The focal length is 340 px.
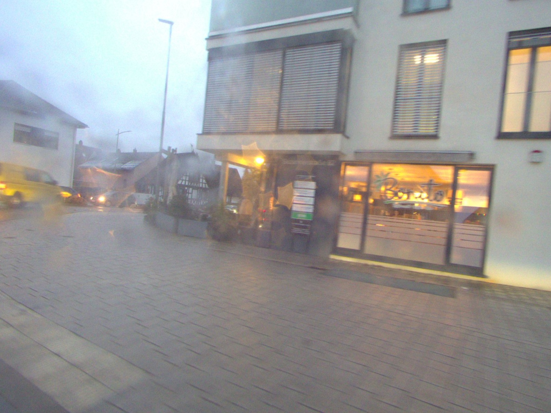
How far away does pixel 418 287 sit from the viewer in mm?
6794

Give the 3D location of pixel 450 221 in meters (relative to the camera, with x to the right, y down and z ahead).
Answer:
(4.47, 0.37, 8.47)

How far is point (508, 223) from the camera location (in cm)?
770

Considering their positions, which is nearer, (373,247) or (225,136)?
(373,247)

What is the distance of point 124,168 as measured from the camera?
60077 millimetres

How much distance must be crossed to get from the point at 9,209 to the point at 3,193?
0.76m

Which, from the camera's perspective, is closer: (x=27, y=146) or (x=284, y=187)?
(x=284, y=187)

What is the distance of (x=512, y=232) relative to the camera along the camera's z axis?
7651 millimetres

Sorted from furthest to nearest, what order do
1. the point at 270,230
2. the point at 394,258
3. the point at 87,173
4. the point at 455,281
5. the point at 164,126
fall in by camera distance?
1. the point at 87,173
2. the point at 164,126
3. the point at 270,230
4. the point at 394,258
5. the point at 455,281

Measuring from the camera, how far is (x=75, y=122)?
3642 cm

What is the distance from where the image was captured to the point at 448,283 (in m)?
7.43

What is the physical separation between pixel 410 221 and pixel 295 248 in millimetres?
3403

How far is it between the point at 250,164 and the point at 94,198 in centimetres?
2378

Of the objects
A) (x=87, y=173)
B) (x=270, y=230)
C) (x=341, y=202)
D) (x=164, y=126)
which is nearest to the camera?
(x=341, y=202)

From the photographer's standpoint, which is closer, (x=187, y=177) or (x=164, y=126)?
(x=164, y=126)

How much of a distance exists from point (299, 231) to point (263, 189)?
6.12 feet

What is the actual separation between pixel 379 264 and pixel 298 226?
103 inches

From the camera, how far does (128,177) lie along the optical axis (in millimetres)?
59949

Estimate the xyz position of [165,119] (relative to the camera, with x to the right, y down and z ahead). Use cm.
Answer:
(-469, -355, 1486)

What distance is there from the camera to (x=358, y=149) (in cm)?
949

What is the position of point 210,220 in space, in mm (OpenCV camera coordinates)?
(-2254, 470, 12040)

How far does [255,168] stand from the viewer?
11.5m

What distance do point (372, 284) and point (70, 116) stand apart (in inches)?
1554
